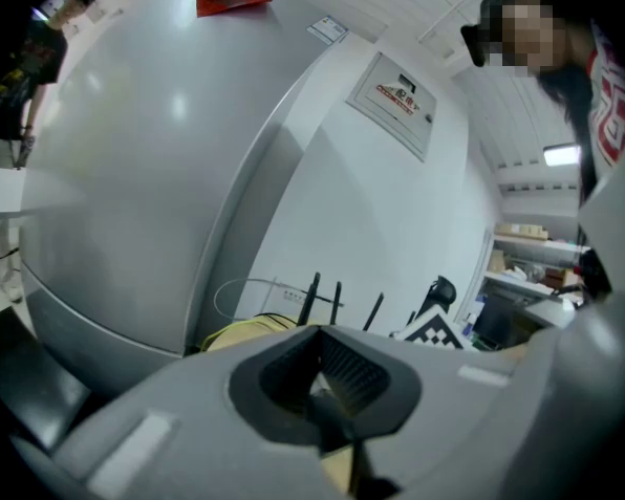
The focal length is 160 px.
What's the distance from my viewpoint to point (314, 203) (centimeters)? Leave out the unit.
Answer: 54.2
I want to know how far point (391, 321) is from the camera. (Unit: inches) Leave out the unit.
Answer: 28.0
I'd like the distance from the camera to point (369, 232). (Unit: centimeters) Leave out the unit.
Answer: 60.6
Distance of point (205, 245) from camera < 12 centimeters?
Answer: No
